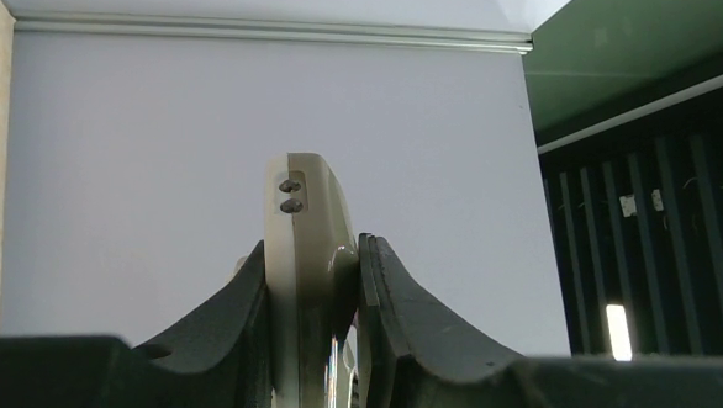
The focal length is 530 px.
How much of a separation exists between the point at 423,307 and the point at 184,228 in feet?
2.66

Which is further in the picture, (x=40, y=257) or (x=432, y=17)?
(x=432, y=17)

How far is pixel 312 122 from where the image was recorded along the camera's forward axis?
939 mm

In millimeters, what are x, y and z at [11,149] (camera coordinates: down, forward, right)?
(-85, 793, -550)

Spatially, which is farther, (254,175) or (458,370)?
(254,175)

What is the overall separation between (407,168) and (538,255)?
296 millimetres

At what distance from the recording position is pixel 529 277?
1.01m

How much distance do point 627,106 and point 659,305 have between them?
787 mm

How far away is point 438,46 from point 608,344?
1.88 metres

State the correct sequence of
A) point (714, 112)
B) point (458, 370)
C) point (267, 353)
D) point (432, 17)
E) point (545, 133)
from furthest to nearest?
point (545, 133), point (714, 112), point (432, 17), point (267, 353), point (458, 370)

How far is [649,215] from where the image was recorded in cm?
225.1

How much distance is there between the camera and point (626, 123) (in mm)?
2187

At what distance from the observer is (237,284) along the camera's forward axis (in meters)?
0.11

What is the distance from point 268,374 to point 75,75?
2.937 feet

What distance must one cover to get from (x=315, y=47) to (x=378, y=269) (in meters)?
0.90

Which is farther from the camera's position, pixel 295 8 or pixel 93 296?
pixel 295 8

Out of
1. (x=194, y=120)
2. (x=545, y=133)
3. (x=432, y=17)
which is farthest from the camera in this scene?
(x=545, y=133)

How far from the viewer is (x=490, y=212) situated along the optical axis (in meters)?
1.01

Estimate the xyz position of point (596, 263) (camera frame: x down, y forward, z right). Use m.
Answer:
(0.262, 2.469, 1.045)

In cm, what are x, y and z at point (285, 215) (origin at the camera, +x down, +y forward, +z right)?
(0.2, 12.3, -1.8)

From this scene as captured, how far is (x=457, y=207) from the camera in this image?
99.0 cm

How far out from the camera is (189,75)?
891mm

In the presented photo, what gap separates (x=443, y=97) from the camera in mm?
1018
